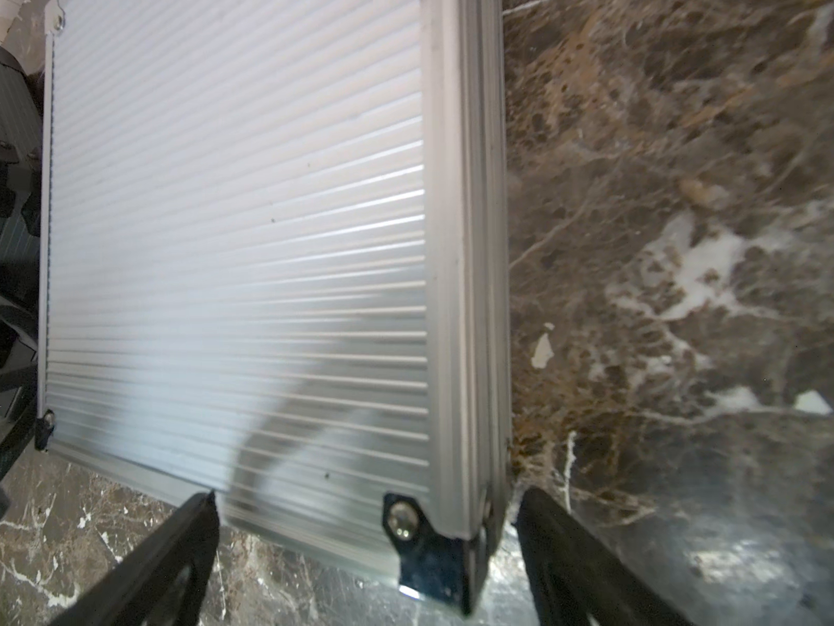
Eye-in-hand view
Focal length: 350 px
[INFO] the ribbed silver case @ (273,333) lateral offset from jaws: 2.6 centimeters left
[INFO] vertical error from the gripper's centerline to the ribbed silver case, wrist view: 3.9 centimeters up
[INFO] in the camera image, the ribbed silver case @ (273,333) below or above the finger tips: above
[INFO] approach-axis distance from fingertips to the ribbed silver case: 2.1 centimeters
